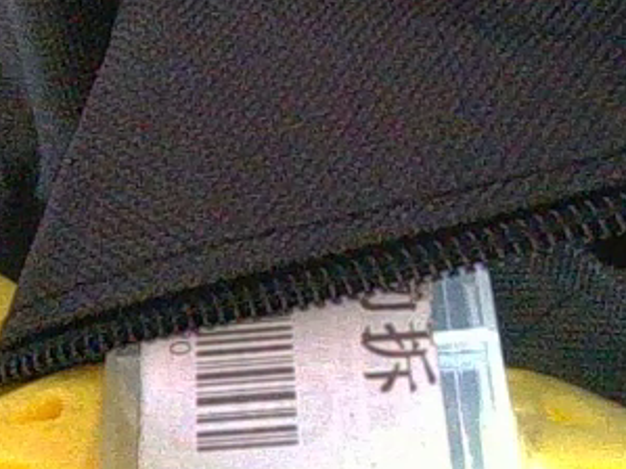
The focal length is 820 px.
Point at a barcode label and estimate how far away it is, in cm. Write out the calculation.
Position in the image: (246, 363)
Edges: (242, 325), (247, 448)
Apparent size = √((247 − 242)² + (448 − 325)²) = 123 px
Real size ≈ 1.2 cm
Distance = focal length × real size / apparent size = 820 × 1.2 / 123 = 8.0 cm
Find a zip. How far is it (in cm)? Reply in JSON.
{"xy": [277, 289], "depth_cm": 8.5}
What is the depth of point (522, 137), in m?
0.08
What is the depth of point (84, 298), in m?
0.09
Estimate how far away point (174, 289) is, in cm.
8.7
